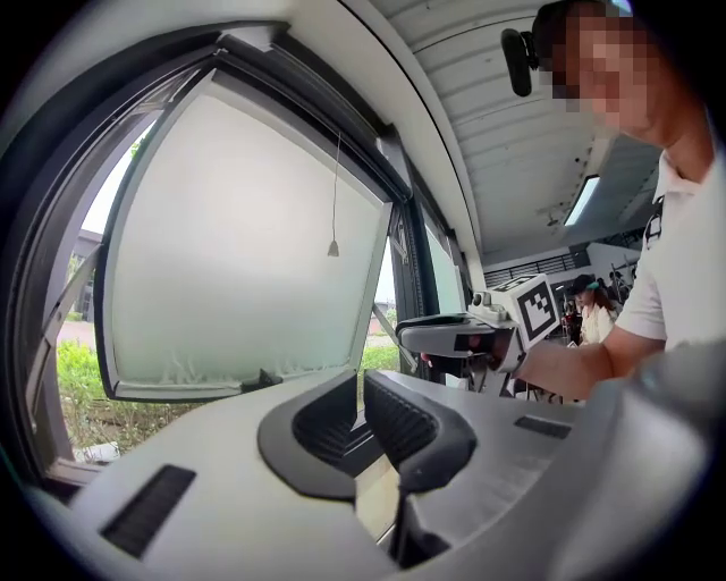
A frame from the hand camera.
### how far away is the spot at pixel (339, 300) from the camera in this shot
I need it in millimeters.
I'd say 625 millimeters.

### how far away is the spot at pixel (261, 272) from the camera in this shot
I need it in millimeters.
I'd say 406 millimeters.

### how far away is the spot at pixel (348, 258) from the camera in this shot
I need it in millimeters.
I'd say 634 millimeters.

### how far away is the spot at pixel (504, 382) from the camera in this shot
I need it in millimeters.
I'd say 158 millimeters.

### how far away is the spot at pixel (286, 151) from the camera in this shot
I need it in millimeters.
I'd say 385 millimeters.

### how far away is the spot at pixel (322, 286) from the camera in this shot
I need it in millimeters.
I'd say 562 millimeters.

